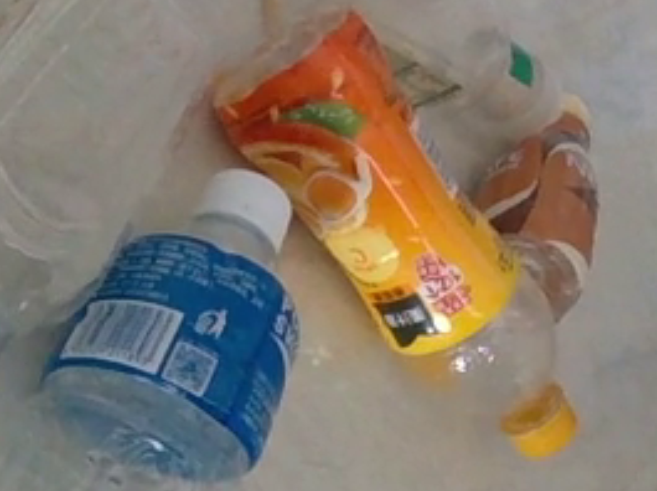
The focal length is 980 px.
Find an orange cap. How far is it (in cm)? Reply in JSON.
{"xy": [541, 425], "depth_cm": 40.8}
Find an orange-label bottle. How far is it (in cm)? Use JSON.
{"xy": [321, 125], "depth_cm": 33.7}
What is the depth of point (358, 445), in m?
0.38
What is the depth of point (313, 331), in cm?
37.8
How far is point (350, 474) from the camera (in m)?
0.37
